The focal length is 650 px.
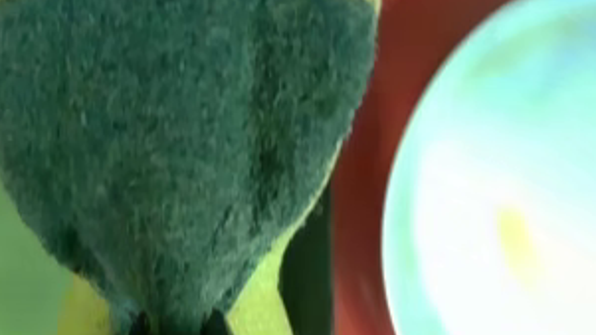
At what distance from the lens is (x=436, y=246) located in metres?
0.244

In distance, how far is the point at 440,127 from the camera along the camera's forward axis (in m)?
0.242

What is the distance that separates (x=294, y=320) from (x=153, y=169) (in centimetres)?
15.5

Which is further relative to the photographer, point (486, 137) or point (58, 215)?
point (486, 137)

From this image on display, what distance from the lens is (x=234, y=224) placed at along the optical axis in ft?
0.280

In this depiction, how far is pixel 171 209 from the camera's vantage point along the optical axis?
81mm

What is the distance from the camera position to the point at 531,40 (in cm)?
24.7

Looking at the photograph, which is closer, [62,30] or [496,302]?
[62,30]

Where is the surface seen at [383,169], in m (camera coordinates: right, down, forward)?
(0.029, 0.000, 0.240)

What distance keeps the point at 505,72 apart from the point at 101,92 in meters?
0.197

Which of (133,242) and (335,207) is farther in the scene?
(335,207)

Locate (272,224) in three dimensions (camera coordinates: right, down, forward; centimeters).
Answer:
(-0.4, 0.8, 9.0)

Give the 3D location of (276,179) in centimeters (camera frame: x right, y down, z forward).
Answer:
(-0.3, 0.2, 8.8)

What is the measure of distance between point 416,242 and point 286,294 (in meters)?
0.051

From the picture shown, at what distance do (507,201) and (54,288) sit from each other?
0.164 meters

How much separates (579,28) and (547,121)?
0.036m

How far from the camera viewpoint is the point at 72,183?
3.18 inches

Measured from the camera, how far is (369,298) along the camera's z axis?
0.242m

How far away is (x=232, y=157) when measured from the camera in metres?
0.084

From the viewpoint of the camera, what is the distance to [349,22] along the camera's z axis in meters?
0.089
